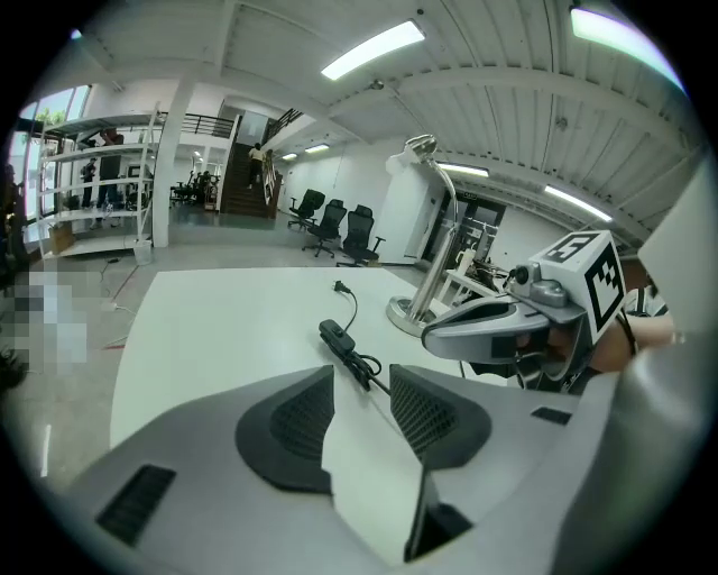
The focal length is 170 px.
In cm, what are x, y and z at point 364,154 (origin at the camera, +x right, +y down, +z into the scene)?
(10.2, -298.1, 326.5)

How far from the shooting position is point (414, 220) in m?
3.98

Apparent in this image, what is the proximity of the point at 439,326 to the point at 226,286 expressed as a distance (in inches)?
15.29

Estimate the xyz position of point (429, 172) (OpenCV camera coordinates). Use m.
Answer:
(1.682, -2.743, 3.466)

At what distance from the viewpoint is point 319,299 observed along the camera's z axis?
377 millimetres

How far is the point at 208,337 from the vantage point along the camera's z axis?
19.0 centimetres

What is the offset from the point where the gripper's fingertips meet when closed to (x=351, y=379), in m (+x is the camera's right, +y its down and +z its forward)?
(-0.019, 0.077, 0.107)

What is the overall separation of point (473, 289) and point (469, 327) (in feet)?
5.18

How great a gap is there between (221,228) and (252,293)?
3410 millimetres

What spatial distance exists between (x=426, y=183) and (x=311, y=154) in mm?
3751

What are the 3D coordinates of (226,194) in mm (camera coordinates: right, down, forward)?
(-3401, -2318, 3330)

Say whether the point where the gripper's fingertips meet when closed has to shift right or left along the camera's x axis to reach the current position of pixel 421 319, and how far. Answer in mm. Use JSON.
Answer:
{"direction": "right", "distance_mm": 140}

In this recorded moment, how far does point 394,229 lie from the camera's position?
12.063 ft

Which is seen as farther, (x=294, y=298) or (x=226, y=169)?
(x=226, y=169)

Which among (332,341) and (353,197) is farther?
(353,197)

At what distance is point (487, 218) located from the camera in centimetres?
364.5

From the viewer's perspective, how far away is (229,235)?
2.67 meters

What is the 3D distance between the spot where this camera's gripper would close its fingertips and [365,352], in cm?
17.4

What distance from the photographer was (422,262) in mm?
4910

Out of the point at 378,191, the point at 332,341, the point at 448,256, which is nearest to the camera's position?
the point at 332,341

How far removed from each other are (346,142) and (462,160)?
9.352 feet

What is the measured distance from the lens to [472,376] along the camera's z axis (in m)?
0.28

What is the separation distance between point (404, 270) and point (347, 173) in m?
2.79

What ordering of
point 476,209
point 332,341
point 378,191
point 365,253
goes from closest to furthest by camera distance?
point 332,341 → point 365,253 → point 378,191 → point 476,209

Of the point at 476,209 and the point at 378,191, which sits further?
the point at 476,209

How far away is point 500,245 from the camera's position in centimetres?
348.4

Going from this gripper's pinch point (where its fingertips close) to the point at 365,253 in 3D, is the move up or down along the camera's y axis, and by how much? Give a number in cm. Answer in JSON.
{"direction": "up", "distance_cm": 57.3}
